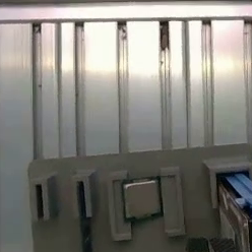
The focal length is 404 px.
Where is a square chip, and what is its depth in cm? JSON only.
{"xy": [142, 199], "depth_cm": 35.7}
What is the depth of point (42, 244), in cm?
36.3
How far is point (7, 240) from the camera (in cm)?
36.8
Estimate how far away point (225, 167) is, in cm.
33.3
